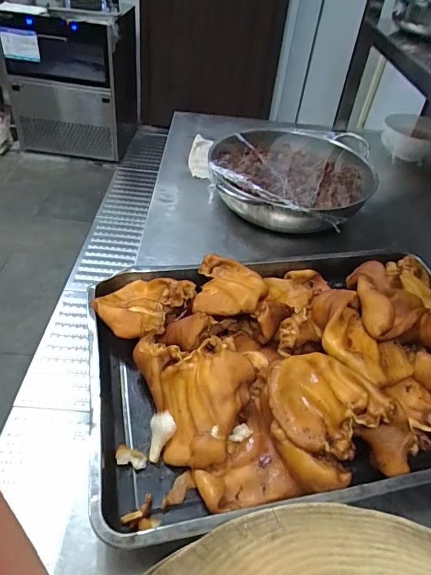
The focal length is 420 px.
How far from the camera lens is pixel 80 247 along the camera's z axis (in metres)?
2.101

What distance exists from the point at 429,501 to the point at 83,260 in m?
1.807

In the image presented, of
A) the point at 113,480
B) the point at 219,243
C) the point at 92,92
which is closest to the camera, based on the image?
the point at 113,480

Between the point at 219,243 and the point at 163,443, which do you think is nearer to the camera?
the point at 163,443

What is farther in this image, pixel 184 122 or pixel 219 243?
pixel 184 122

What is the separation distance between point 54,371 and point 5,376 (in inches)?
6.96

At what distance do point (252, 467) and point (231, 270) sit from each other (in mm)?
295

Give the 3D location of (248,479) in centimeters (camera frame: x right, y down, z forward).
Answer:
(3.7, 21.5, 46.8)

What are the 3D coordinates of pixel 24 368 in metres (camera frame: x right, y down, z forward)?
(-0.719, 0.305, 1.576)

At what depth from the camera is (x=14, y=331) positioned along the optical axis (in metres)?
1.686

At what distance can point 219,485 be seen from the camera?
18.02 inches

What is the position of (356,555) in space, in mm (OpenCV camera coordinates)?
(125, 236, 370)

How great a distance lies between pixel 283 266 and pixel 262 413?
11.78 inches

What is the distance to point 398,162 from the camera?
119.0 cm

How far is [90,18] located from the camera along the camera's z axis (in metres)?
2.131

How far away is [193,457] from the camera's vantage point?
48.4cm

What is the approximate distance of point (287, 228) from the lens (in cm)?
84.4

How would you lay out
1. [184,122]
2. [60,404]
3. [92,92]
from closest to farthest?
[184,122], [60,404], [92,92]

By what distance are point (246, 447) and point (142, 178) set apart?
2236 mm

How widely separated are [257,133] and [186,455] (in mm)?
754

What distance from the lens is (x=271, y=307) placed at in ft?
1.954

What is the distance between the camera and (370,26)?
3.702 feet

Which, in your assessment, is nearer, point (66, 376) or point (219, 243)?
point (219, 243)
